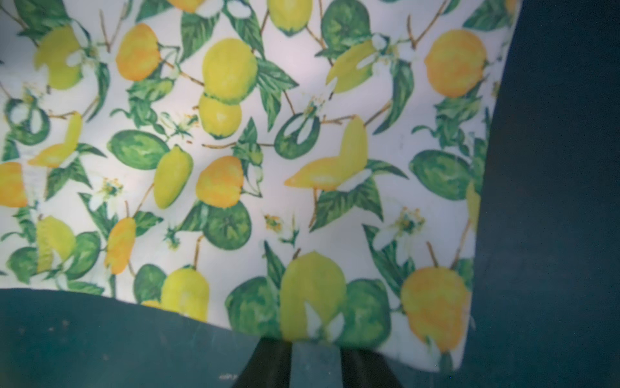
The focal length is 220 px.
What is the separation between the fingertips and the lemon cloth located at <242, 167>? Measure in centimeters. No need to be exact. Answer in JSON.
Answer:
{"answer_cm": 7}
